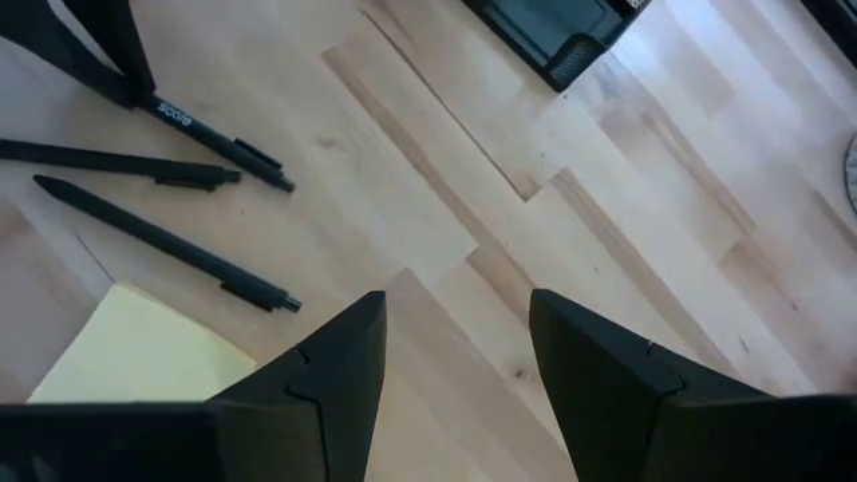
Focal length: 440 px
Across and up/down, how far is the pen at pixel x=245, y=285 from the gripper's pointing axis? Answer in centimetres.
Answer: Left by 10.7 centimetres, then down by 4.9 centimetres.
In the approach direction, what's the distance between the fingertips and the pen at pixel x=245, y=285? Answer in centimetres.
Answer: 11.2 centimetres.
